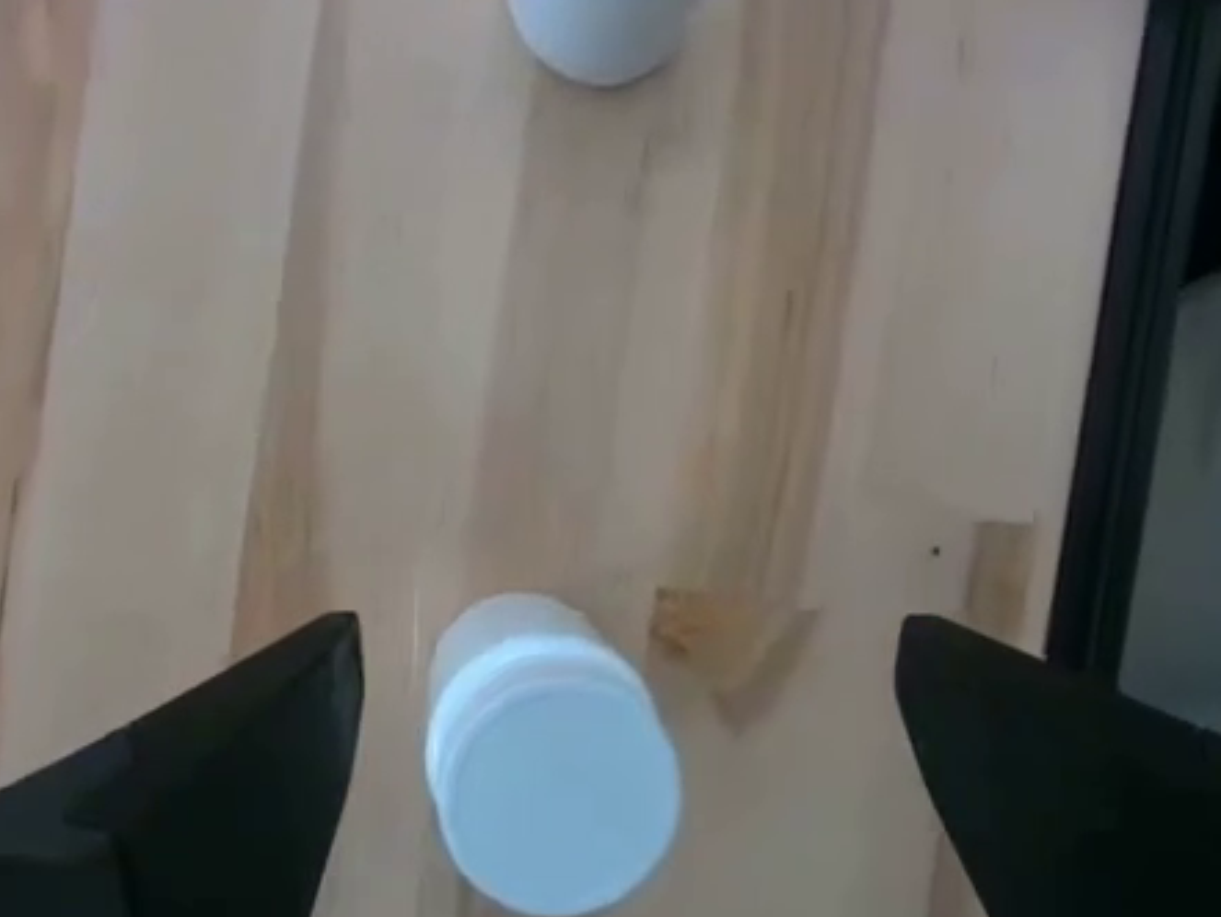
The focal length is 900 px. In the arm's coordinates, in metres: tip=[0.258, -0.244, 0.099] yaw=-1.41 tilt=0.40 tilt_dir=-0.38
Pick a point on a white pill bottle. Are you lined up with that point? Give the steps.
White pill bottle: at (551, 755)
Where the gripper would land: (523, 587)
Error right in the picture ≈ -0.005 m, after correcting for the viewing angle (in raw pixels, the point is right of the landing spot)
Error up in the picture ≈ -0.020 m
Picture right, in the arm's axes = (cos(yaw), sin(yaw)) = (cos(-1.41), sin(-1.41)) = (0.160, -0.987)
Picture up, in the arm's axes = (-sin(yaw), cos(yaw)) = (0.987, 0.160)
Move = error right × picture right + error up × picture up = -0.005 × (0.160, -0.987) + (-0.020) × (0.987, 0.160) = (-0.021, 0.002) m
Target = tip + move = (0.258, -0.244) + (-0.021, 0.002) = (0.237, -0.242) m
Length of the move = √((-0.021)² + 0.002²) = 0.021 m
Lined up (within 0.02 m)? 0.021 ≥ 0.02, so no
